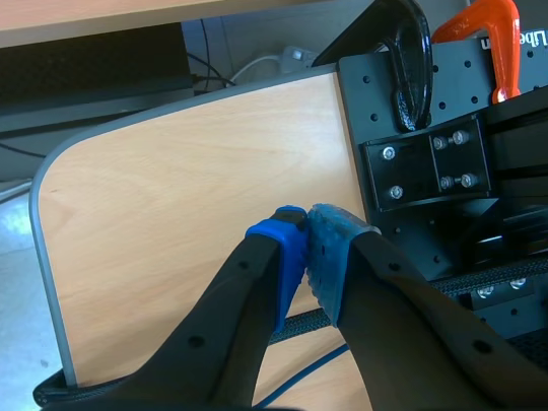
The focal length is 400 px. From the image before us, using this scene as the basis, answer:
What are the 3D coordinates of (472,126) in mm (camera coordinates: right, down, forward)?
(132, -53, 265)

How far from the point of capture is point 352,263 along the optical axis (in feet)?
0.33

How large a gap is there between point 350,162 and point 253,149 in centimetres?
7.8

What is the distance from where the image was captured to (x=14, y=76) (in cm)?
44.5

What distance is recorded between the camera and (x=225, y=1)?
318 mm

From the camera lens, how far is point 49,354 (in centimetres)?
98.0

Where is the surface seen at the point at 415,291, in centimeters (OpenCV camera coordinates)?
(2.8, 1.7, 8.0)

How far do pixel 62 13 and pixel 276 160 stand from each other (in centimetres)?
19.3

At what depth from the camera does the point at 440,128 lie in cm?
29.2

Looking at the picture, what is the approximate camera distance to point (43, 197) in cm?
27.9

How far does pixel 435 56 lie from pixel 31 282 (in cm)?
102.7

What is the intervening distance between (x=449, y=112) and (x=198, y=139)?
0.20m

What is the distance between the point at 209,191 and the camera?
0.977 feet

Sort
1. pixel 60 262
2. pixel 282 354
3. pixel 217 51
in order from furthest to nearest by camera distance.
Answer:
pixel 217 51, pixel 282 354, pixel 60 262

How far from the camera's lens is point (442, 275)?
32.4 centimetres

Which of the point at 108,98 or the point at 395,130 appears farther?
the point at 108,98

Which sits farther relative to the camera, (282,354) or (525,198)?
(282,354)

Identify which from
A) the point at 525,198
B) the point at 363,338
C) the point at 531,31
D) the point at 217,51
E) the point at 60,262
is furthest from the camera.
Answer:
the point at 217,51

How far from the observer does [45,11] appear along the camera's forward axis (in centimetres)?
29.2

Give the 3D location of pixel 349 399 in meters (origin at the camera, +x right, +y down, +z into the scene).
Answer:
(0.061, 0.155, 0.317)

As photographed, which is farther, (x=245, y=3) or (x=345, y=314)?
(x=245, y=3)

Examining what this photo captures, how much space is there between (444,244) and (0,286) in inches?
41.05

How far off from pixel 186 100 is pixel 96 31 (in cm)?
9.8
